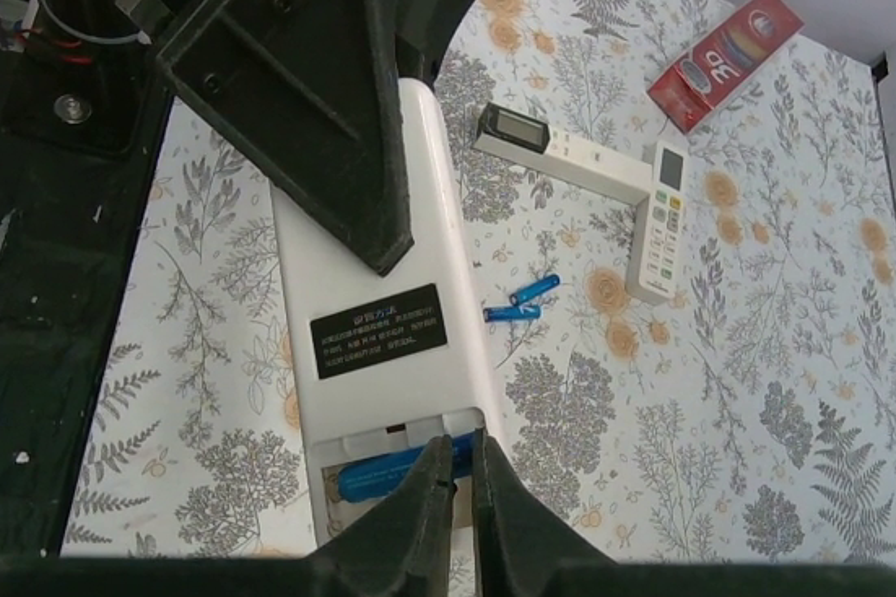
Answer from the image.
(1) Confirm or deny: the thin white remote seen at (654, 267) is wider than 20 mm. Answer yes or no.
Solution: Yes
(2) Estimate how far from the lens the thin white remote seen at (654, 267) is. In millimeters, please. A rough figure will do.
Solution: Around 509 mm
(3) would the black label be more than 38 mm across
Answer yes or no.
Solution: No
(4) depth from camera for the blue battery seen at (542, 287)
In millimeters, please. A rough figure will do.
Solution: Around 476 mm
